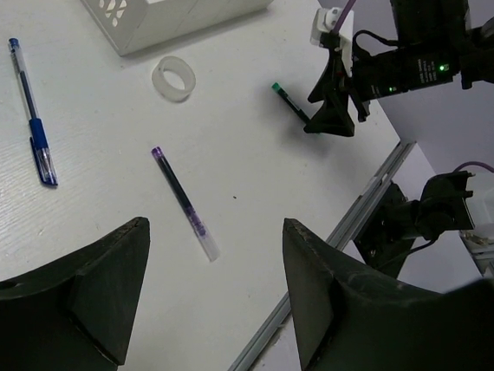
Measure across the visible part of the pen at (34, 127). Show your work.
Physical span ≈ 14.8 cm
Endpoints: (12, 38), (49, 186)
Apparent span = √((49 − 12)² + (186 − 38)²) = 153 px
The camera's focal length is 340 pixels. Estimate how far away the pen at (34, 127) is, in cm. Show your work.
Depth = focal length × physical span ÷ apparent span = 340 × 14.8 ÷ 153 = 32.9 cm
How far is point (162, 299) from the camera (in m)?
0.34
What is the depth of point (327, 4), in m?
0.75
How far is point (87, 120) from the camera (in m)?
0.35
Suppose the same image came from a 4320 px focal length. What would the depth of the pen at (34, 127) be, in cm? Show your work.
Depth = focal length × physical span ÷ apparent span = 4320 × 14.8 ÷ 153 = 417.9 cm
